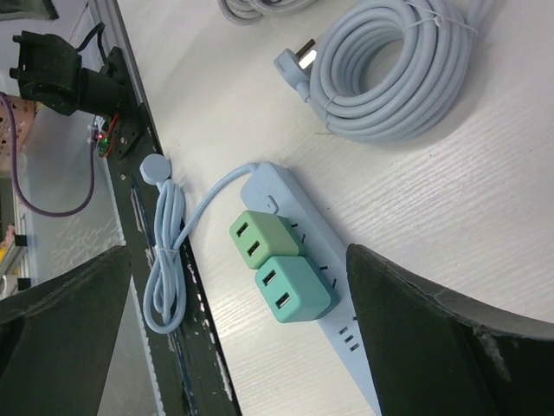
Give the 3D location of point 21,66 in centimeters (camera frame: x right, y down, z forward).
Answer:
(-31.2, -17.3, 42.5)

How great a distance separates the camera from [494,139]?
0.244 metres

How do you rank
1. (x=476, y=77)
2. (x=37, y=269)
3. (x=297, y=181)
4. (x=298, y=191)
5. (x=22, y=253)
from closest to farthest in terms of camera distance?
(x=476, y=77) → (x=298, y=191) → (x=297, y=181) → (x=37, y=269) → (x=22, y=253)

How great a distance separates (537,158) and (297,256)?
15.4 centimetres

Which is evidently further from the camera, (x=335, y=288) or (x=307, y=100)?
(x=307, y=100)

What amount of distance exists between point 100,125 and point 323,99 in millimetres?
469

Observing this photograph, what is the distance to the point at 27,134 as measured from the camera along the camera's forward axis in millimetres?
859

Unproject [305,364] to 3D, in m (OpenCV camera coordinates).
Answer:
(0.023, 0.129, 0.310)

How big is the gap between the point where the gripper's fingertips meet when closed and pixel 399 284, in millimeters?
66

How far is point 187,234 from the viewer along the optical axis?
419mm

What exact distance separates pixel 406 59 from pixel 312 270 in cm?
14.9

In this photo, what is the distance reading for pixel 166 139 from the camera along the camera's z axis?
0.477 m

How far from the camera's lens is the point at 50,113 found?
0.774m

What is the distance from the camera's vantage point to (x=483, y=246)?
241 millimetres

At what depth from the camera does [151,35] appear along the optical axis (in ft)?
1.754

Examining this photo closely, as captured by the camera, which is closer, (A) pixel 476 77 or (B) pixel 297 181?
(A) pixel 476 77

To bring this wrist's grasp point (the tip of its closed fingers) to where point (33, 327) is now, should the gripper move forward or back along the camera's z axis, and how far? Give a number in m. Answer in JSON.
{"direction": "back", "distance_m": 0.073}

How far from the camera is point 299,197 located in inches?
12.13

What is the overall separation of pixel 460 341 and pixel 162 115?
1.572ft

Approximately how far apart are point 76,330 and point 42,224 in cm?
77.3

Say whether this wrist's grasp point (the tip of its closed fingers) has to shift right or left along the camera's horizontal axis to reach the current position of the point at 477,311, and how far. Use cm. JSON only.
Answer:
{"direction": "right", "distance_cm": 6.0}

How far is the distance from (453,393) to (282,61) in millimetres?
290

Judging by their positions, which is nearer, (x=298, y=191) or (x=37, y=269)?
(x=298, y=191)

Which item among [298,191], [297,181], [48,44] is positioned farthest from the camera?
[48,44]

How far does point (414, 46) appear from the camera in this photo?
0.238m

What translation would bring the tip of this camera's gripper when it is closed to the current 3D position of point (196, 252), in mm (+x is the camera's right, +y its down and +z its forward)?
(-75, 33, 266)

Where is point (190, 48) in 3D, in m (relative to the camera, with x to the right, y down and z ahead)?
(-0.110, -0.201, 0.465)
